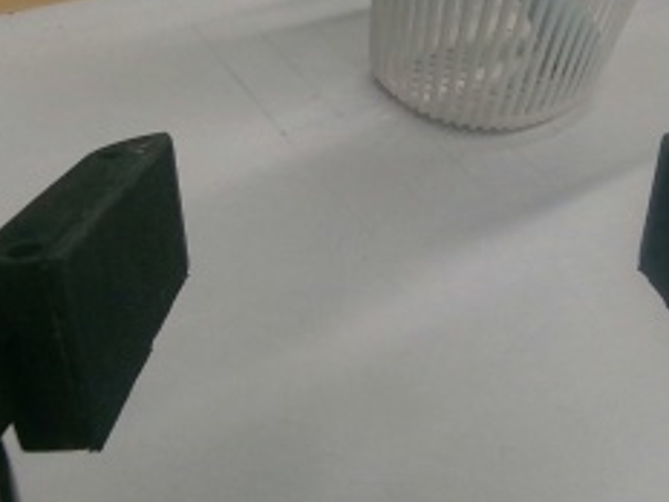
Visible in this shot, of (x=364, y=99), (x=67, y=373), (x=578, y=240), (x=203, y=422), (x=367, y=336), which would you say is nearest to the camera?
(x=67, y=373)

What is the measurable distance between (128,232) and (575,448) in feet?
0.54

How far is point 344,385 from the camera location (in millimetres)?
209

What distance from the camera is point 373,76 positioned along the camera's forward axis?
319mm

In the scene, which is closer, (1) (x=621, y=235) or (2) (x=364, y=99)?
(1) (x=621, y=235)

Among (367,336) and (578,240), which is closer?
(367,336)

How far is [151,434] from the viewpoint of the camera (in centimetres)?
19.5

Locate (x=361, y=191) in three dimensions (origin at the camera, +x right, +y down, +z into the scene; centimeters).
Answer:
(1.2, -2.5, 26.6)

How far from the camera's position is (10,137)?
274 millimetres

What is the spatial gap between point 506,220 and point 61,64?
0.735ft

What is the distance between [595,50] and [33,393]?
27.5cm

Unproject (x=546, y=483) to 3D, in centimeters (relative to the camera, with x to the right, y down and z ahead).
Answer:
(6.5, 7.1, 19.1)

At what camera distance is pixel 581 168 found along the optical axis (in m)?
0.28

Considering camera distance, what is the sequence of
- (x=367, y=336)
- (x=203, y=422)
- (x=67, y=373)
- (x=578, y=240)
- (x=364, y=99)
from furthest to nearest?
1. (x=364, y=99)
2. (x=578, y=240)
3. (x=367, y=336)
4. (x=203, y=422)
5. (x=67, y=373)

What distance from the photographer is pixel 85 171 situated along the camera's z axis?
9.3 cm

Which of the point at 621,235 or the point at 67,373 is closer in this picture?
the point at 67,373

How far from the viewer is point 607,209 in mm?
269

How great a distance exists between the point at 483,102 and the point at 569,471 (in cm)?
16.1

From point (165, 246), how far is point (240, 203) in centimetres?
15.9

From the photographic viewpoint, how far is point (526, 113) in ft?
0.95

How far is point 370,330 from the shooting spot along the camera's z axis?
0.731 ft

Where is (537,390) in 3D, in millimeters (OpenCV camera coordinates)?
(69, 47, 211)

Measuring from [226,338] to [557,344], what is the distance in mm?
117
